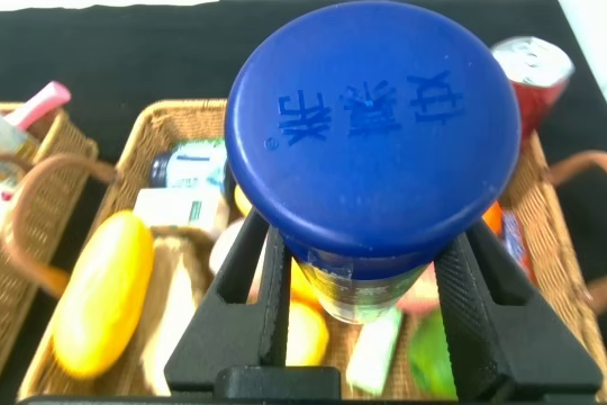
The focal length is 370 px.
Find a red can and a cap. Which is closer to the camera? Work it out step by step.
Red can: pixel (535, 63), depth ~ 26.7 cm
Cap: pixel (373, 122), depth ~ 6.6 cm
Compare the depths: 6.6 < 26.7
Answer: cap
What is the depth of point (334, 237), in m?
0.06
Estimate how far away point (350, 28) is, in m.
0.07
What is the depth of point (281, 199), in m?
0.06
